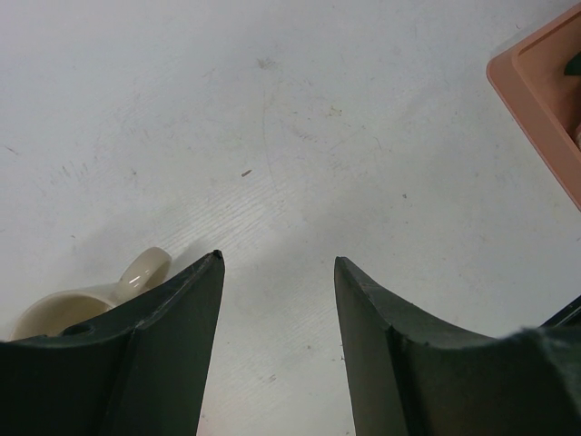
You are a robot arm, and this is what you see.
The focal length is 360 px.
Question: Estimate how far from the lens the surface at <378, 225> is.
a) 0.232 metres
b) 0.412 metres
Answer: b

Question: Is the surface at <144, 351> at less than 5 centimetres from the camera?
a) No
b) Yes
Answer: a

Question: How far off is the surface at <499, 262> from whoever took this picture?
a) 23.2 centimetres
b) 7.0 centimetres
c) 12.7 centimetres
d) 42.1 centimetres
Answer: d

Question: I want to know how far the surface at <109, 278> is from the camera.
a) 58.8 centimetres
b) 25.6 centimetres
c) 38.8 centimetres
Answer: c

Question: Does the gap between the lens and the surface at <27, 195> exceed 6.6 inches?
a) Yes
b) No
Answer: a

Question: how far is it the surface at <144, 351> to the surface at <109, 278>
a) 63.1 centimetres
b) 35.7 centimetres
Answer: b

